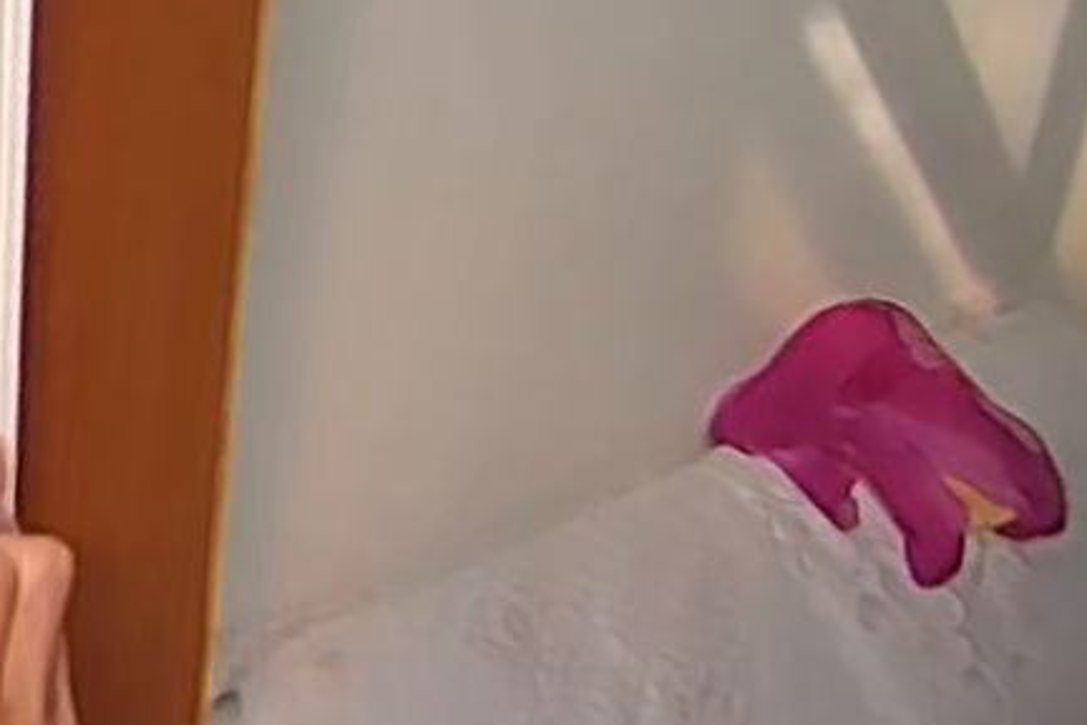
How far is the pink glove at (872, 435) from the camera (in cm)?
135.9
